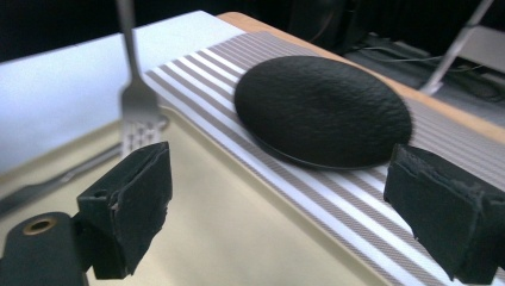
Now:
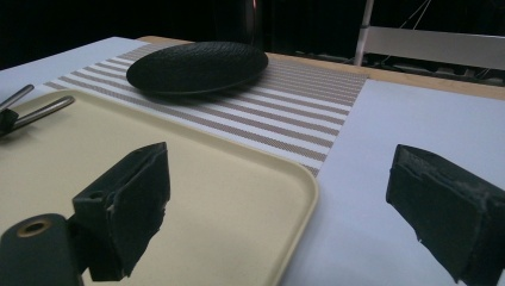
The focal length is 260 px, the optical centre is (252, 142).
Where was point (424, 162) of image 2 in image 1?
on the gripper
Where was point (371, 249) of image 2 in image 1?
out of view
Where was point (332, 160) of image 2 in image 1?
out of view
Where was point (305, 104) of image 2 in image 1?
hidden
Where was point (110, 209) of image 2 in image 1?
on the gripper
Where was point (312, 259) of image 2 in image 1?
out of view
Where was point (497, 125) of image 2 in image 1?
out of view
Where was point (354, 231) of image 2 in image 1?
out of view
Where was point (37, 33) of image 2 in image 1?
out of view
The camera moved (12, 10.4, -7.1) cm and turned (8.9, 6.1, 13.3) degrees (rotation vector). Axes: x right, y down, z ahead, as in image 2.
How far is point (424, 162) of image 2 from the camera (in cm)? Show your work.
Match in image 1: it moves with the camera, so can't triangulate
Depth by eye ≈ 7.2 cm
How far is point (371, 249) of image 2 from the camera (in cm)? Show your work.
Match in image 1: out of view, so can't triangulate
Depth by eye ≈ 16.9 cm
